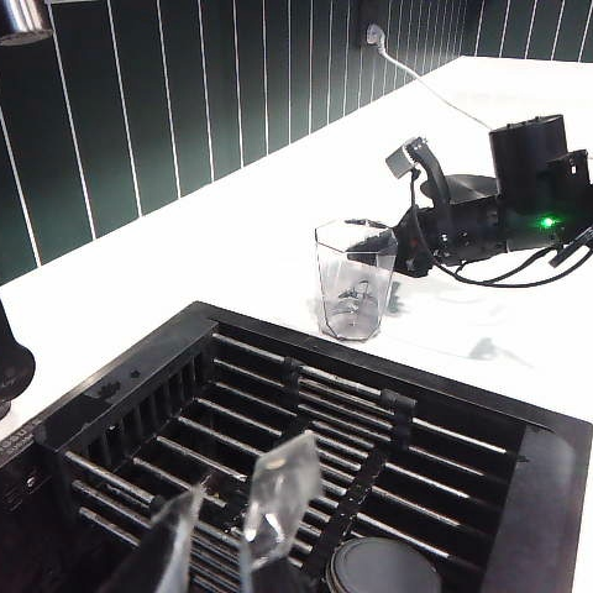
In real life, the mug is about 11.9 centimeters long.
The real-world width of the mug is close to 6.8 centimeters.
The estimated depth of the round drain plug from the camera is 39.8 centimeters.
